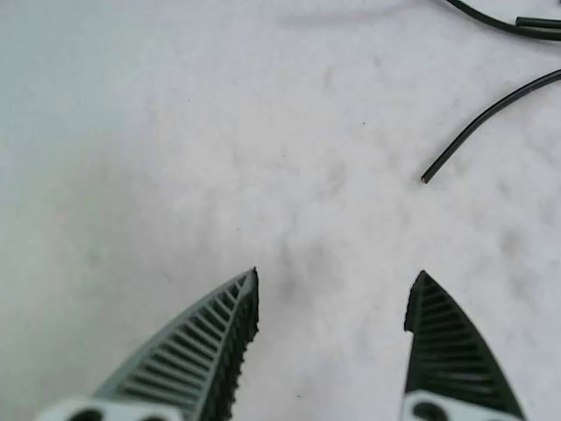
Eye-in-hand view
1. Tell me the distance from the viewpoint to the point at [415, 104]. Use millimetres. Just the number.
160
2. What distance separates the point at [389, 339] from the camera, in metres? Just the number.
0.147
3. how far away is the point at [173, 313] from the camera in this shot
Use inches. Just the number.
6.3
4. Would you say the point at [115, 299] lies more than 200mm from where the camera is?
No.
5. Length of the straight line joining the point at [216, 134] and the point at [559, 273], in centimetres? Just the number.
14.0
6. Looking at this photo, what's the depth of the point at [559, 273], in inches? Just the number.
5.6
